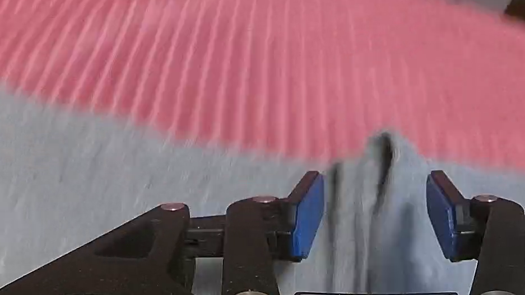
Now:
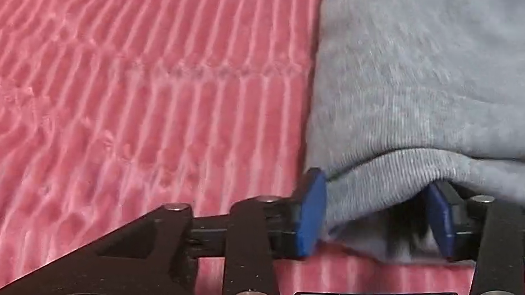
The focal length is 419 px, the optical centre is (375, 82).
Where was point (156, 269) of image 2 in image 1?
on the gripper
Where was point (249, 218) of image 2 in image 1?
on the gripper
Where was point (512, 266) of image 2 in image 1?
on the gripper
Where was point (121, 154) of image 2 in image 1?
out of view
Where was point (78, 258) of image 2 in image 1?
on the gripper
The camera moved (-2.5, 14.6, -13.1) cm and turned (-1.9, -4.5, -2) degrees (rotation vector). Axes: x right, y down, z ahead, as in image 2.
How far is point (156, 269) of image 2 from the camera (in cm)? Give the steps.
In image 1: it moves with the camera, so can't triangulate
Depth ≈ 6.5 cm
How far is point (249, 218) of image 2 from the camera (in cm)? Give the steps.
In image 1: it moves with the camera, so can't triangulate
Depth ≈ 9.1 cm
